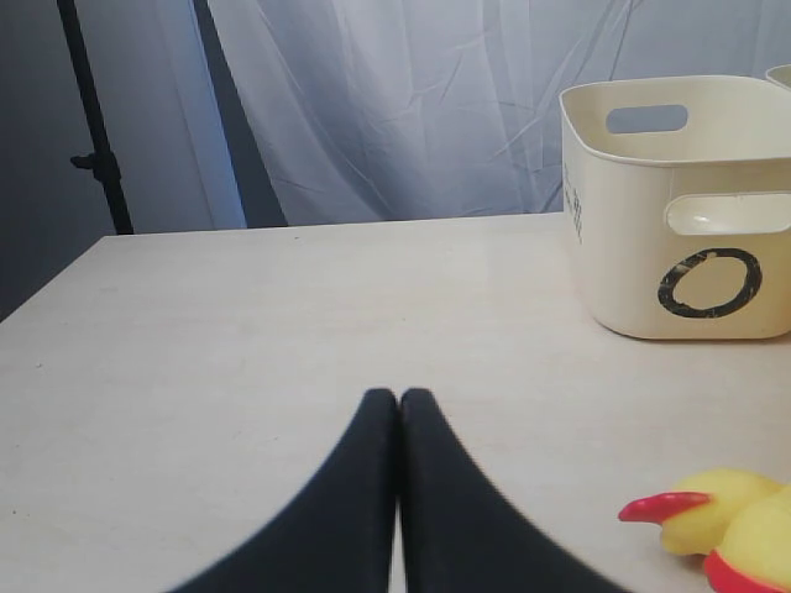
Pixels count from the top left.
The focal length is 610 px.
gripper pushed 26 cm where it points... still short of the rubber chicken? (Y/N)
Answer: N
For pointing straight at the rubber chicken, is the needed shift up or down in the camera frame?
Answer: down
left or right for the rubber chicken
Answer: right
